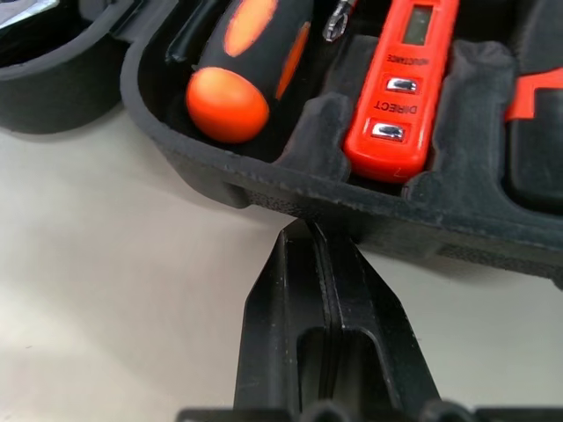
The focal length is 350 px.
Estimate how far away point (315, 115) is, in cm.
8.7
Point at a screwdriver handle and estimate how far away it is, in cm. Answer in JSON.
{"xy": [232, 83], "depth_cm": 9.1}
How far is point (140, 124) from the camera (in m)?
0.078
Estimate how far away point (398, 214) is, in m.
0.071
